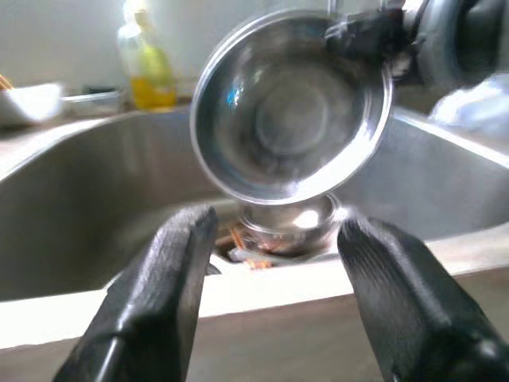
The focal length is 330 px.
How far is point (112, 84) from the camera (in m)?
0.582
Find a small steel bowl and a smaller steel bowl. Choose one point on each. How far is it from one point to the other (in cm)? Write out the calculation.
Small steel bowl: pixel (289, 115), depth ≈ 27.4 cm
Smaller steel bowl: pixel (294, 230), depth ≈ 47.2 cm
Gap in the image plane ≈ 12.3 cm
Depth gap = 47.2 − 27.4 = 19.8 cm
Total distance = √(gap in the image plane² + depth gap²) = √(12.3² + 19.8²) = 23.3 cm
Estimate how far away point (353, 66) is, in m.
0.237
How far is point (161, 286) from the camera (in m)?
0.063
